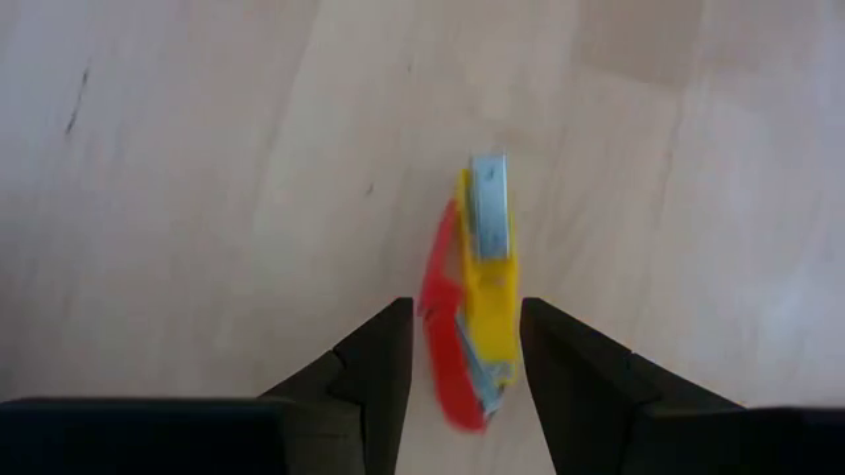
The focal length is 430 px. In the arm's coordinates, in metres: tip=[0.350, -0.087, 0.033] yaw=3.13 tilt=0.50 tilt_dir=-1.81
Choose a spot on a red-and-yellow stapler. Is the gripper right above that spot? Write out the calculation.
Red-and-yellow stapler: pixel (478, 293)
Where the gripper would land: (444, 313)
Error right in the picture ≈ 0.011 m
Error up in the picture ≈ 0.006 m
Picture right, in the arm's axes = (cos(yaw), sin(yaw)) = (cos(3.13), sin(3.13)) = (-1.000, 0.012)
Picture up, in the arm's axes = (-sin(yaw), cos(yaw)) = (-0.012, -1.000)
Move = error right · picture right + error up · picture up = 0.011 · (-1.000, 0.012) + 0.006 · (-0.012, -1.000) = (-0.011, -0.006) m
New position = tip + move = (0.350, -0.087) + (-0.011, -0.006) = (0.339, -0.093) m
Distance to move = √((-0.011)² + (-0.006)²) = 0.013 m
Lined up (within 0.02 m)? 0.013 < 0.02, so yes
